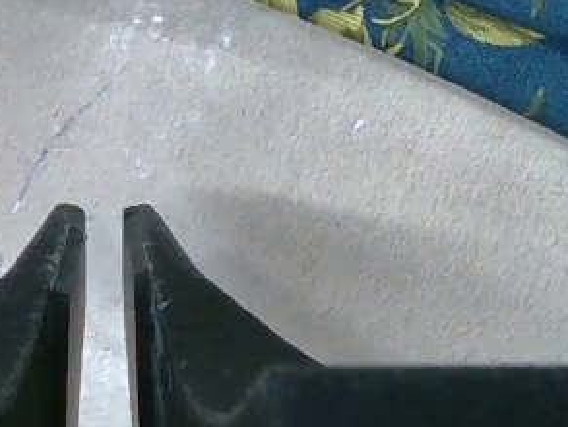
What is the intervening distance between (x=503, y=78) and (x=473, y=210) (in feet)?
0.089

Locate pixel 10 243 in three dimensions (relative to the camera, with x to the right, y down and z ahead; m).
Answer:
(-0.062, 0.007, 0.186)

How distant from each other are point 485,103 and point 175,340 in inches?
3.88

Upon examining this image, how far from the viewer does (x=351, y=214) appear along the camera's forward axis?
17.4cm

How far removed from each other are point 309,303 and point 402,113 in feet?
0.140

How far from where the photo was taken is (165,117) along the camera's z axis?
176mm

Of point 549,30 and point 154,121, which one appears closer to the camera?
point 549,30

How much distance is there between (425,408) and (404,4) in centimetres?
13.1

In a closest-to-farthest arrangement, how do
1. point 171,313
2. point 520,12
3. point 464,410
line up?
1. point 464,410
2. point 171,313
3. point 520,12

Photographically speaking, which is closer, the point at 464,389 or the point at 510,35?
the point at 464,389

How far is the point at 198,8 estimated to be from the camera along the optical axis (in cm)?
17.1

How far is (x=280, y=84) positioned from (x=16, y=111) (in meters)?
0.059

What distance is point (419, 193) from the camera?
0.562ft

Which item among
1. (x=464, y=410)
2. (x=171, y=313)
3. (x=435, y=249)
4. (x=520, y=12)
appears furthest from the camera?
(x=435, y=249)

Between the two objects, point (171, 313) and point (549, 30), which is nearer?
point (171, 313)

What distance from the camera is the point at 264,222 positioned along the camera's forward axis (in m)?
0.177

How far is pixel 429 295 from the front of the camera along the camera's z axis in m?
0.175

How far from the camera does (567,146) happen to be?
16.7 cm

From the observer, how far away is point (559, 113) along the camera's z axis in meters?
0.157

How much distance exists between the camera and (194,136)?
17.6cm

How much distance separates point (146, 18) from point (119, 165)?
0.032 m

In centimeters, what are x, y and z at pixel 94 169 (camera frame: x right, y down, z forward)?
(-4.1, -0.9, 18.0)

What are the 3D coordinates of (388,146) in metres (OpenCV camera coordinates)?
(0.019, -0.013, 0.171)
